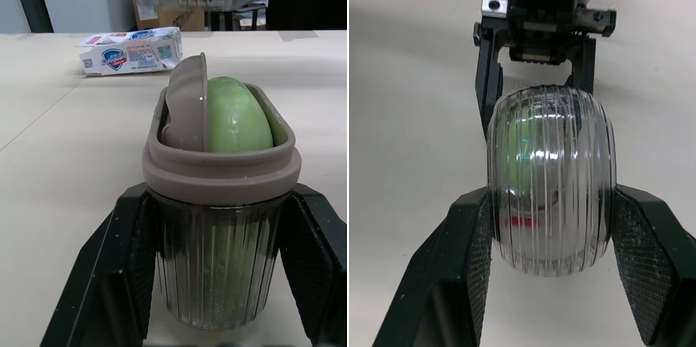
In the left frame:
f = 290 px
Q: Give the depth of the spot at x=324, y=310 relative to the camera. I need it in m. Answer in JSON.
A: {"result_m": 0.063}
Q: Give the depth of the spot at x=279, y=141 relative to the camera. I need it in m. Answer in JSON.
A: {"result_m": 0.077}
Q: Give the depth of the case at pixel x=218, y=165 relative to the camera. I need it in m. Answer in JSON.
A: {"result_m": 0.065}
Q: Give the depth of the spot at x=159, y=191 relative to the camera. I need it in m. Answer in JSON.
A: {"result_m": 0.073}
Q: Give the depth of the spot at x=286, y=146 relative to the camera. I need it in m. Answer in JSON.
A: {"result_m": 0.067}
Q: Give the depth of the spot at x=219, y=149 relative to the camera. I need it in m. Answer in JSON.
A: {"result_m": 0.073}
